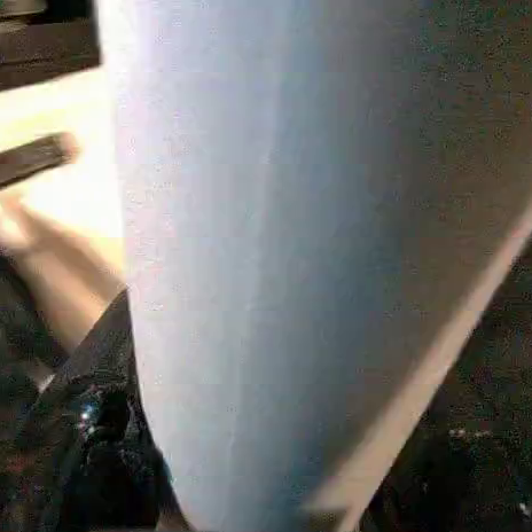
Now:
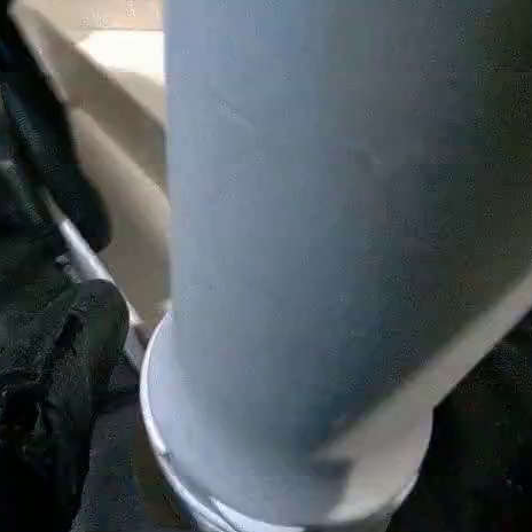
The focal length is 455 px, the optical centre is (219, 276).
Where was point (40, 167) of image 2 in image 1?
[6, 320]
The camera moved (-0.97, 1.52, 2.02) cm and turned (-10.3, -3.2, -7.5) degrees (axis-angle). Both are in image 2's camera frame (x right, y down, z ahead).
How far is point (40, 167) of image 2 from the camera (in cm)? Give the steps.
In image 1: (6, 320)
Lens distortion: small
With the camera's turn undone = (6, 320) rotated by (10.3, 3.2, 7.5) degrees = (37, 212)
Parallax in y = 212 − 167 = 45 px
Pixels from centre = 212 − 276 = -64 px
Depth = (focal length × move down − pixels from centre × move ahead) ÷ parallax = (455 × 1.52 − (-64) × 2.02) ÷ 45 = (691.6 − (-129.28)) ÷ 45 = 820.88 ÷ 45 = 18.2 cm
